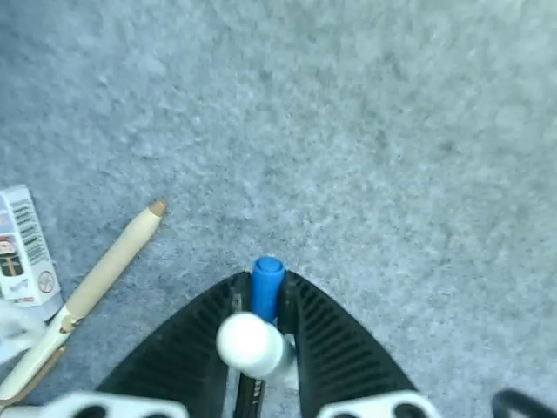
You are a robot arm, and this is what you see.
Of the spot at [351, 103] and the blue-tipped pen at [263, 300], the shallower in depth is the blue-tipped pen at [263, 300].
